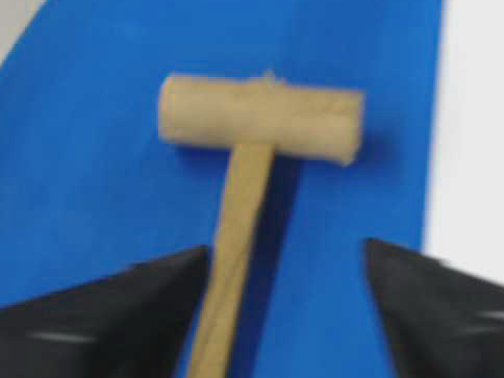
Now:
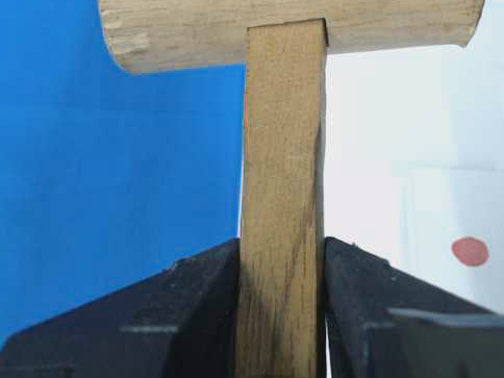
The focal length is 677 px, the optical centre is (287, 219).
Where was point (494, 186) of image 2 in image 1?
out of view
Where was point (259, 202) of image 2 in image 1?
moved
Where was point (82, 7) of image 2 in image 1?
out of view
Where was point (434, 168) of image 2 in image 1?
out of view
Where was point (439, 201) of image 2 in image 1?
out of view
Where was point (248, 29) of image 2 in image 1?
moved
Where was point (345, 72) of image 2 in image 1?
out of view
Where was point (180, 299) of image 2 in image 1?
on the gripper
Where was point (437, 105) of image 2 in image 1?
out of view
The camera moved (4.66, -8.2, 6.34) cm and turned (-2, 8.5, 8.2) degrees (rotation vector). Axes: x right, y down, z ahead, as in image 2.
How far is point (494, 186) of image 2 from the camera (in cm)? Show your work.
Match in image 1: out of view, so can't triangulate
Depth ≈ 34.3 cm
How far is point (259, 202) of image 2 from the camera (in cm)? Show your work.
Match in image 1: it moved, so can't triangulate
Depth ≈ 13.7 cm
